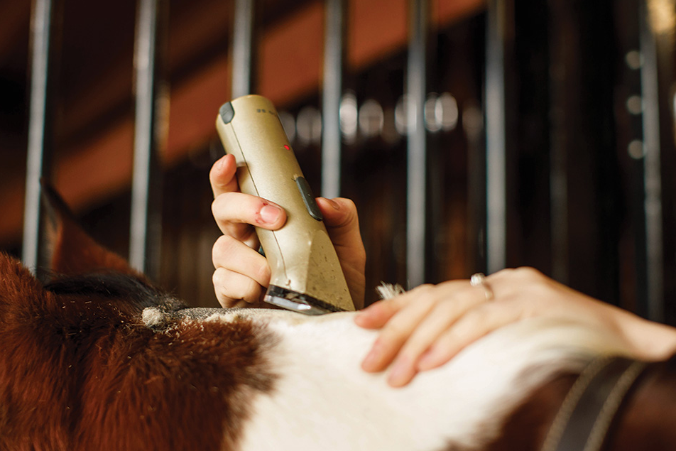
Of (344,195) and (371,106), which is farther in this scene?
(371,106)

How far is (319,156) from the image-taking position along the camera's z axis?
2.23 metres

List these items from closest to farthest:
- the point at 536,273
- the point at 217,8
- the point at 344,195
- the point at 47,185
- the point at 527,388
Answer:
the point at 527,388, the point at 536,273, the point at 47,185, the point at 344,195, the point at 217,8

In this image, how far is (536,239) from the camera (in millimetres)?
1223

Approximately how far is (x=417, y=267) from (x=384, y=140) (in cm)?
113

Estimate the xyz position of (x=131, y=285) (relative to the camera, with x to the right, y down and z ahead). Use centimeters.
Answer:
(-15, 4, 40)

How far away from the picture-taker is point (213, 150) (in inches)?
92.6

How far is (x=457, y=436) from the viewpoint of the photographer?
25 cm

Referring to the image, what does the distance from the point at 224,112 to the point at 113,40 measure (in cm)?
182

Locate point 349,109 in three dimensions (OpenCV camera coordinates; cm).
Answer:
(4, -38, 185)

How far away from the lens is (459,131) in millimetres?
2004

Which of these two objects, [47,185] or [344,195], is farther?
[344,195]

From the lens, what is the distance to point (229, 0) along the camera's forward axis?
71.7 inches

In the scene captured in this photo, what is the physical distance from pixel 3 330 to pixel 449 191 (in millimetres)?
1945

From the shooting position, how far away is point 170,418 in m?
0.28

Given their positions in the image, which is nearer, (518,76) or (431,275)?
(431,275)

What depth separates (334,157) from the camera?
3.14 feet

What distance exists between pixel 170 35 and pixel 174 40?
0.15 feet

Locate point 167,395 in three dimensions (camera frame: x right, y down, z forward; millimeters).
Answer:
(-89, 88, 285)

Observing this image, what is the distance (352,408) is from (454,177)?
75.4 inches

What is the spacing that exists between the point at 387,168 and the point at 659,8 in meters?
1.01

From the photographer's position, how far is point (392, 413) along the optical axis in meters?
0.27

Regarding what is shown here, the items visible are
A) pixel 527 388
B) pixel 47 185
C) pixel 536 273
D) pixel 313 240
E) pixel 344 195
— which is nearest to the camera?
pixel 527 388
